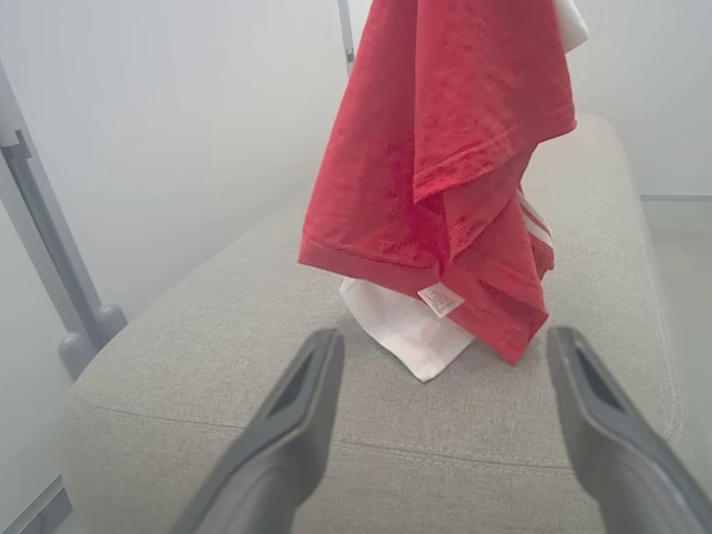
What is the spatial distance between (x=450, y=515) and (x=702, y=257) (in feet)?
3.96

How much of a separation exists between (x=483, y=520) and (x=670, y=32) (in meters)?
1.34

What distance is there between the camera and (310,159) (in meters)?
1.39

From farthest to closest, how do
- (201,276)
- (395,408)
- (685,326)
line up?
(685,326)
(201,276)
(395,408)

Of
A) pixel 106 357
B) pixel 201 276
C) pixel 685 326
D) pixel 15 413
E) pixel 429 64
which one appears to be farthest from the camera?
pixel 685 326

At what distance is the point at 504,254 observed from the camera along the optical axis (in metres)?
0.34

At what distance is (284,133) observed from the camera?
127.1cm

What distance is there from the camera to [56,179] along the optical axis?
30.40 inches

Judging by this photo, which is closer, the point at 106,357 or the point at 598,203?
the point at 106,357

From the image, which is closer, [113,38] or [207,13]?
[113,38]

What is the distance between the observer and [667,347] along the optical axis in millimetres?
392

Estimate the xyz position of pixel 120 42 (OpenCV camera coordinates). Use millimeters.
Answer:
(-343, -333, 850)

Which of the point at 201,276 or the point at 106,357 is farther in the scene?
the point at 201,276

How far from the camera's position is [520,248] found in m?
0.34

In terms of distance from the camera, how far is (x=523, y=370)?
367 millimetres

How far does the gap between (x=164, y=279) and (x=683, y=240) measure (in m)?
1.28

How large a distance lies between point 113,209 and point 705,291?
3.909ft

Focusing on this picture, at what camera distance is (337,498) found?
365 millimetres

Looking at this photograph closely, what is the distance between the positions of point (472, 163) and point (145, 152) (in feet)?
2.45

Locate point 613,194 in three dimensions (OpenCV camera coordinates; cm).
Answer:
(35.4, -10.4, 66.5)

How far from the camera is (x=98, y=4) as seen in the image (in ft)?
2.66

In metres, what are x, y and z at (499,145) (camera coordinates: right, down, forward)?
(0.081, -0.069, 0.285)

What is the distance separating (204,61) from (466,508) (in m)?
0.93
